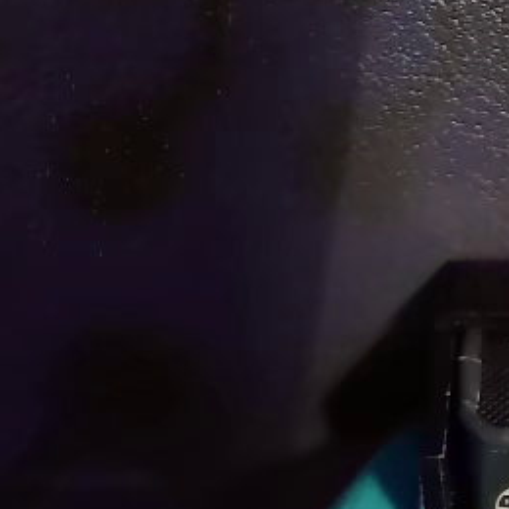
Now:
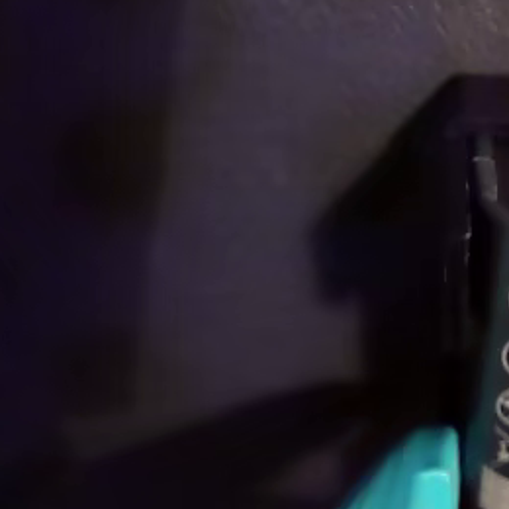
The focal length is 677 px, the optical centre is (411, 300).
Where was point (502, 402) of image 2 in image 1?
moved
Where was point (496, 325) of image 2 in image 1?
moved
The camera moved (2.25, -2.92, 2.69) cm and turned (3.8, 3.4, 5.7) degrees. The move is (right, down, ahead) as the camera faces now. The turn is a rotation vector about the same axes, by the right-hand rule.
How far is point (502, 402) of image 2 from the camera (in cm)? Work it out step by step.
Same point in image 1: it moved, so can't triangulate
Estimated depth ≈ 10.4 cm
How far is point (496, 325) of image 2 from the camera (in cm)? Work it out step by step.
Same point in image 1: it moved, so can't triangulate
Estimated depth ≈ 9.6 cm
